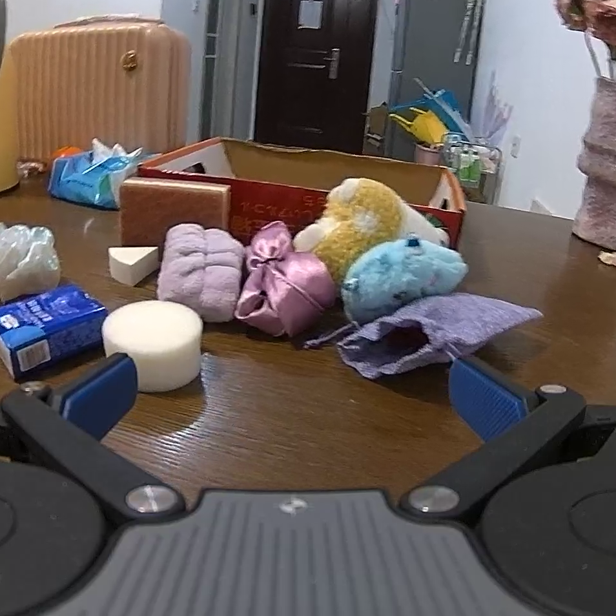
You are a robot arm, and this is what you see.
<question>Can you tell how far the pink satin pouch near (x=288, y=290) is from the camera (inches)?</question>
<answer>Approximately 12.6 inches.</answer>
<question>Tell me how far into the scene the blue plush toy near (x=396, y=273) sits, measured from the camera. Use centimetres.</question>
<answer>Close to 30.7 centimetres.</answer>
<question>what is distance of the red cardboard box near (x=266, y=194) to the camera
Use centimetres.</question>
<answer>That's 45.5 centimetres.</answer>
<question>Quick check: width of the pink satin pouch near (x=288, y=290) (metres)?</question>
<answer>Approximately 0.067 metres.</answer>
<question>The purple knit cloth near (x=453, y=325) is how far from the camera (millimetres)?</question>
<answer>About 292 millimetres.</answer>
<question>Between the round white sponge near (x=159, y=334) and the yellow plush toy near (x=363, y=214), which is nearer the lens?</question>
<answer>The round white sponge is nearer.</answer>
